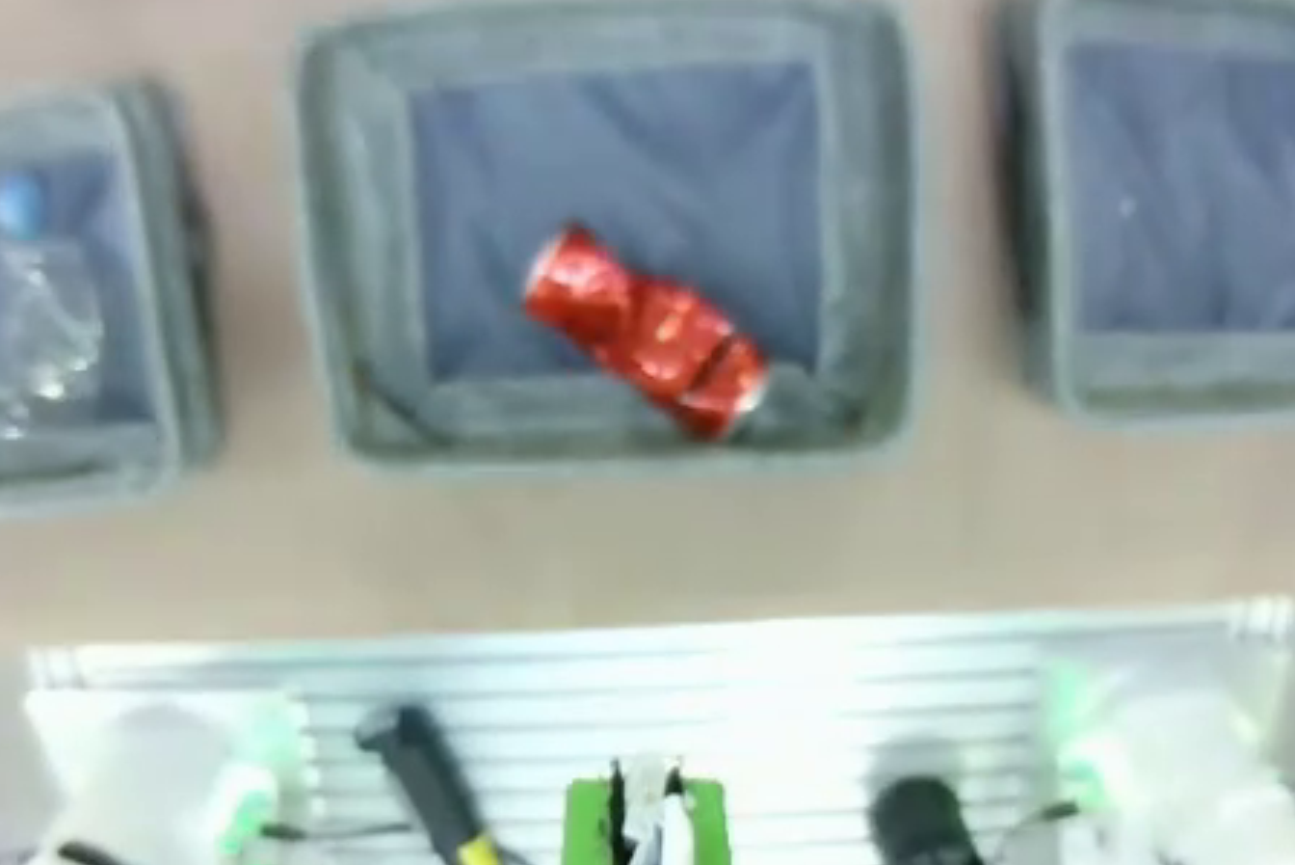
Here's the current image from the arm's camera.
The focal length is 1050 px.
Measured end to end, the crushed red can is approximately 5 inches.
